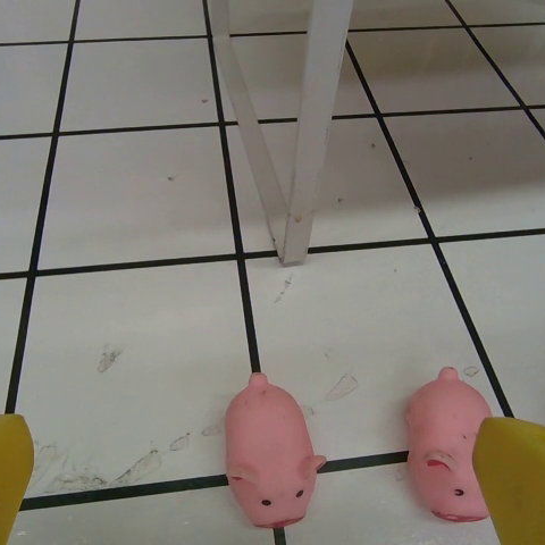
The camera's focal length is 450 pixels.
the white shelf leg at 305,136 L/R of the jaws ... right
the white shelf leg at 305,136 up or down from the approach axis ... up
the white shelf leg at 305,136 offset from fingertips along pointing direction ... 9 centimetres
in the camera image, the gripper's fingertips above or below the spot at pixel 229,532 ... above
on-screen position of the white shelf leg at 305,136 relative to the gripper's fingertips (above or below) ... above
